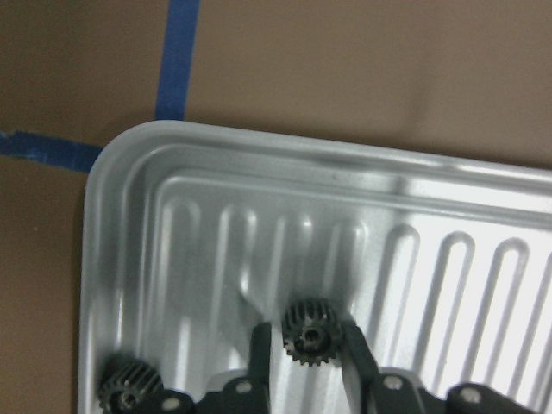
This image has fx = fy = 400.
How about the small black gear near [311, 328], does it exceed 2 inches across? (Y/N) N
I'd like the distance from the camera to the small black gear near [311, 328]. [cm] about 14.3 centimeters
